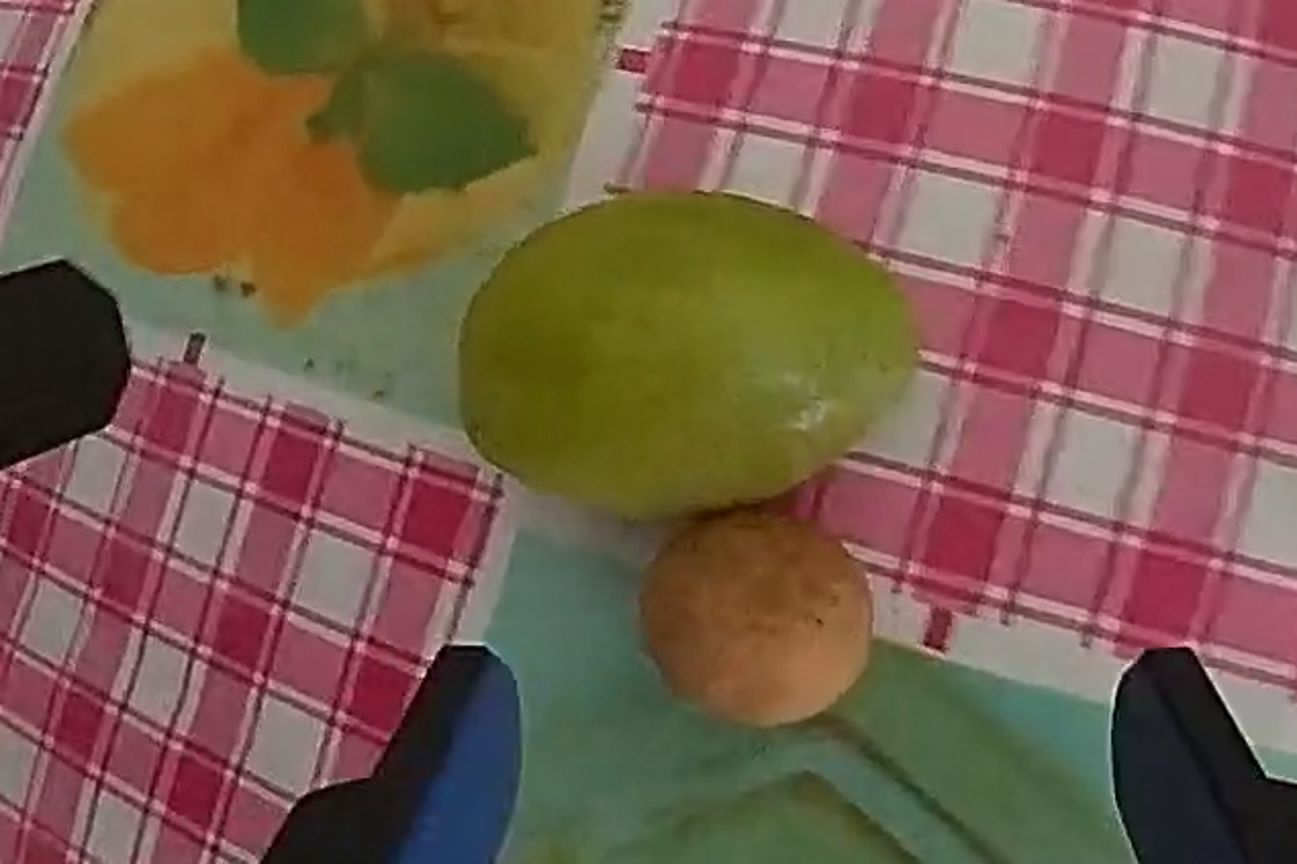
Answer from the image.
Operator: Measuring in pixels up from the bottom edge of the photo, is the green fruit at (x=691, y=354) at a greater height than the small tan fruit at (x=756, y=615)?
Robot: Yes
Operator: Measuring in pixels up from the bottom edge of the photo, is the green fruit at (x=691, y=354) at a lesser height than the small tan fruit at (x=756, y=615)?
Robot: No
